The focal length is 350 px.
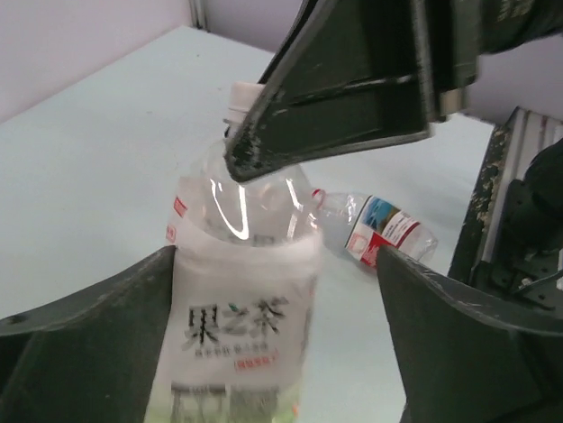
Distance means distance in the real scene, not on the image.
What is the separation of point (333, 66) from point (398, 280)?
0.083 meters

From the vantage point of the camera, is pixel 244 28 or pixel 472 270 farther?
pixel 244 28

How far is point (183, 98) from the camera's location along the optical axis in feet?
2.080

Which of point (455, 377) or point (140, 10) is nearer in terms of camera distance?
point (455, 377)

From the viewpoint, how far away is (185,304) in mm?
137

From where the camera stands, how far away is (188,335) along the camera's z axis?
14.0 cm

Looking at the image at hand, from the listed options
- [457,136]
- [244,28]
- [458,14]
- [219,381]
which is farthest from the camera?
[244,28]

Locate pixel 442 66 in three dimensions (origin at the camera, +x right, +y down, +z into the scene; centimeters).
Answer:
(6.2, -5.6, 13.5)

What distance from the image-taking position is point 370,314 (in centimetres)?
38.3

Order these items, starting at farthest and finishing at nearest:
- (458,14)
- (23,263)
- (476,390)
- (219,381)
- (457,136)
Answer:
(457,136) > (23,263) > (219,381) > (458,14) > (476,390)

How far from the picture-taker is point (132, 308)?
0.105 m

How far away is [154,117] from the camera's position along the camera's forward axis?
59.4cm

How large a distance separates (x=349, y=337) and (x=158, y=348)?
27.8 centimetres

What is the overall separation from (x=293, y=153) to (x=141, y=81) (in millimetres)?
628

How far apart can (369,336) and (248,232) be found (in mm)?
276

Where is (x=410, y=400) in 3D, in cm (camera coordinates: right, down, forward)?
(4.2, 6.2, 11.4)

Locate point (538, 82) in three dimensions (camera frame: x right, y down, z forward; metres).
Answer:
(0.448, -0.225, 0.608)

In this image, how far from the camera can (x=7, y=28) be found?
1.774 ft

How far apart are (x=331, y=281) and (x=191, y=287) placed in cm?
29.1

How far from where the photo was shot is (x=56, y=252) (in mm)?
418

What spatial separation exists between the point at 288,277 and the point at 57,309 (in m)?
0.079

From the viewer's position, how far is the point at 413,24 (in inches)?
4.89
